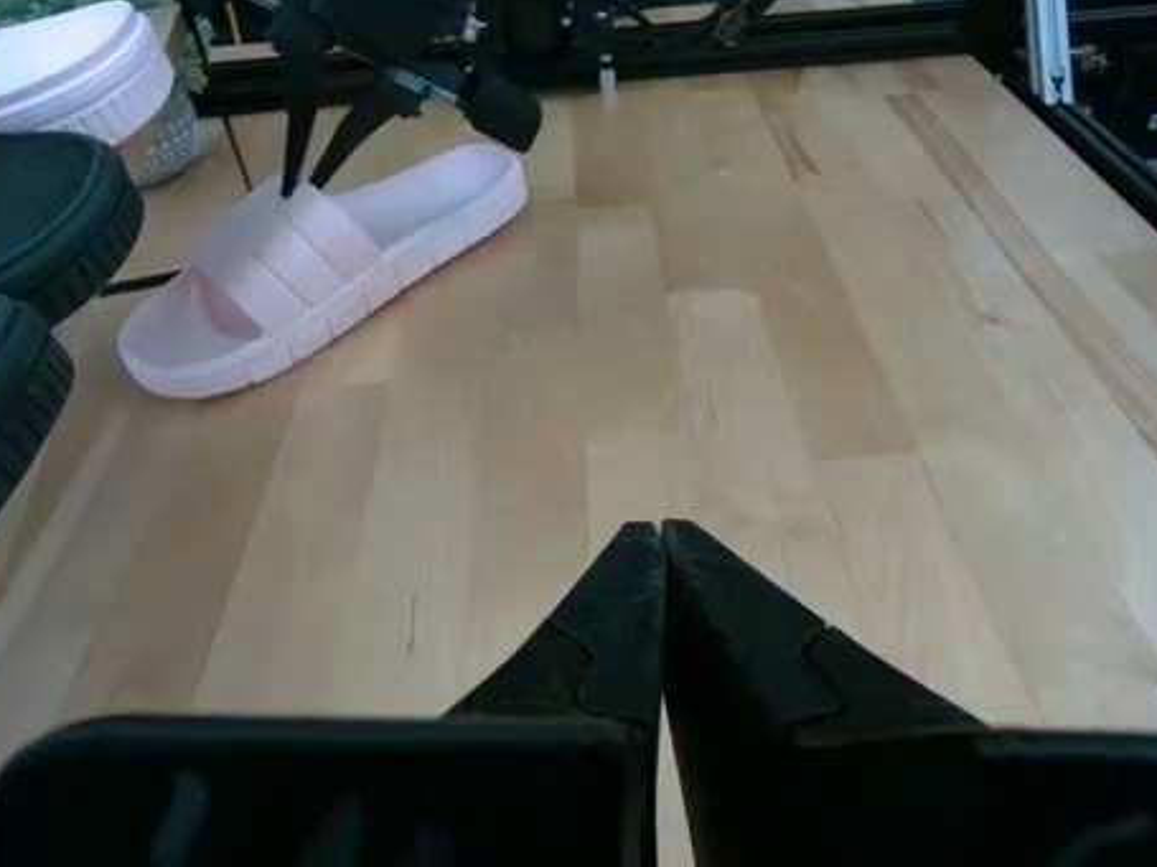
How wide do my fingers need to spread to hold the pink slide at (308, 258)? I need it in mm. 86 mm
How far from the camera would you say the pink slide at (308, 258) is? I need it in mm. 409 mm
